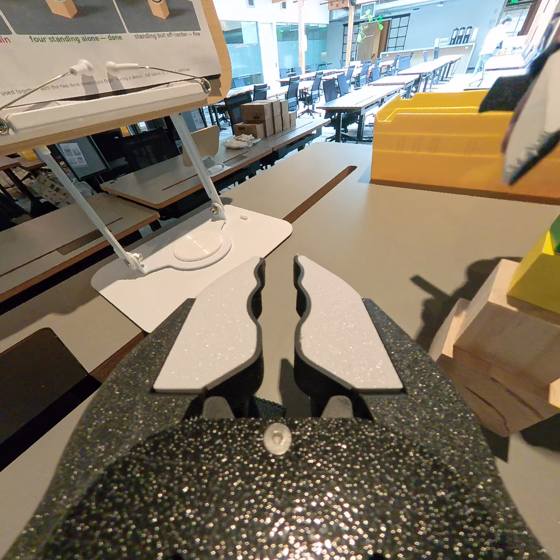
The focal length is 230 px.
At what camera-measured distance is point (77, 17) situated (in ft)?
0.625

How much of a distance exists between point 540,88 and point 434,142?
1.000ft

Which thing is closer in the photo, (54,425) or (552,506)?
(552,506)

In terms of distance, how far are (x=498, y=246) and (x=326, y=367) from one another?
31.7cm

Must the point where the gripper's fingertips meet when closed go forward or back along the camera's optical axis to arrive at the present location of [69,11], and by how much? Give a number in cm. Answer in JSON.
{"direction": "forward", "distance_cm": 4.3}

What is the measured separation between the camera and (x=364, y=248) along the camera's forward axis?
0.944ft

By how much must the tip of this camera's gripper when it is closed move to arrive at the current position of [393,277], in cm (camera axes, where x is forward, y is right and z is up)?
(10.4, 12.0, -0.7)

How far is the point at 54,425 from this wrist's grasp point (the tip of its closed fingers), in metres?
0.208

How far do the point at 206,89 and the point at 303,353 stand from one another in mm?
323

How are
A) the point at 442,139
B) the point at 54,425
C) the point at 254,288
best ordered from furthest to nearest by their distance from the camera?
the point at 442,139
the point at 54,425
the point at 254,288

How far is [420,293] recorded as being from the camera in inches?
9.01

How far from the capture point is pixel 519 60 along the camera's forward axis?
4.269 metres

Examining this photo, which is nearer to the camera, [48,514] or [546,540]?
[48,514]

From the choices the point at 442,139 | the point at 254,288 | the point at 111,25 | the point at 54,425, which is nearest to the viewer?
the point at 254,288

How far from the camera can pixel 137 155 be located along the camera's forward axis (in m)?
1.944

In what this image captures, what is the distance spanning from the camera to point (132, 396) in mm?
61

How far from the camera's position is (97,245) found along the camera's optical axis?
124.1cm

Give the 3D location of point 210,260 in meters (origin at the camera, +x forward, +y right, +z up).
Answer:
(0.282, -0.084, 0.024)

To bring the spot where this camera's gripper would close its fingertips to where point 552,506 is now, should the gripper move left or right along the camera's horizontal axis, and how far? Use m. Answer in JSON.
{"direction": "right", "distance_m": 0.139}

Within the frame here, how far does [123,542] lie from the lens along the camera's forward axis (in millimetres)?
37

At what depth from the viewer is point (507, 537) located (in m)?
0.041

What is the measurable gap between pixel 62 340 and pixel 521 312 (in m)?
0.336

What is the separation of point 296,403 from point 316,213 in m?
0.274

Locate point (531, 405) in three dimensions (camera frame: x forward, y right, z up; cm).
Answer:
(11.7, 12.6, -6.3)

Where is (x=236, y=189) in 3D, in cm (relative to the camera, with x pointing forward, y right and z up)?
(45.6, -8.5, 17.6)

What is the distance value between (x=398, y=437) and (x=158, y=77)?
0.344 m
